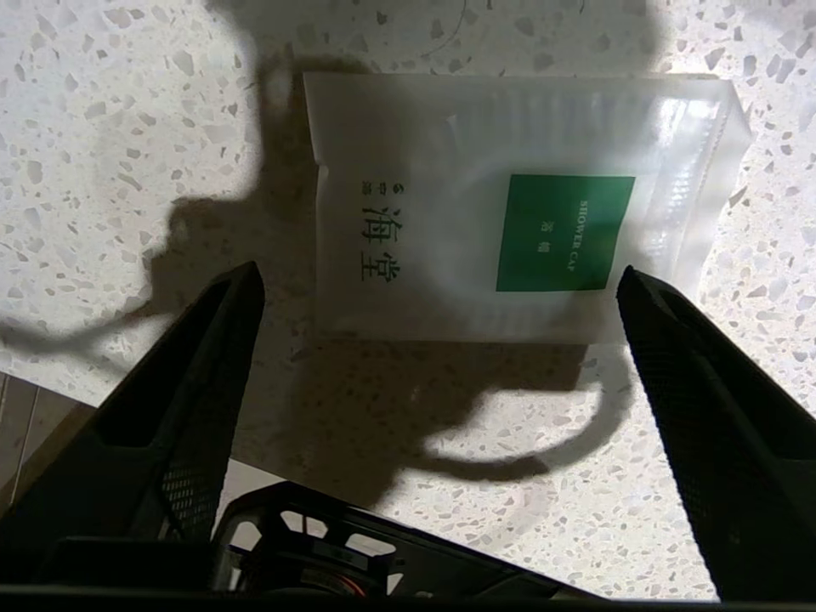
Operator: For my lab report, what is the width of the green label? No need to be exact.
Robot: 28 mm
